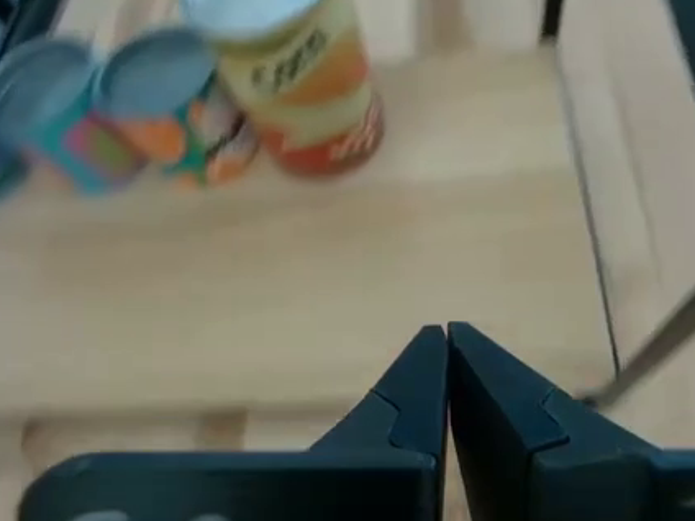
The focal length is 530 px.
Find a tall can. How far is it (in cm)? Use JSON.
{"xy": [266, 2], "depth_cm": 20.3}
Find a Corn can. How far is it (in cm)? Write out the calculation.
Pixel: (161, 99)
Edges: (133, 41), (206, 184)
Apparent size = √((206 - 133)² + (184 - 41)²) = 161 px
Real size ≈ 8.1 cm
Distance from the camera = focal length · real size / apparent size = 530 · 8.1 / 161 = 26.7 cm
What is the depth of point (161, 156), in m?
0.268
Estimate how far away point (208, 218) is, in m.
0.284
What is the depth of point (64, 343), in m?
0.263
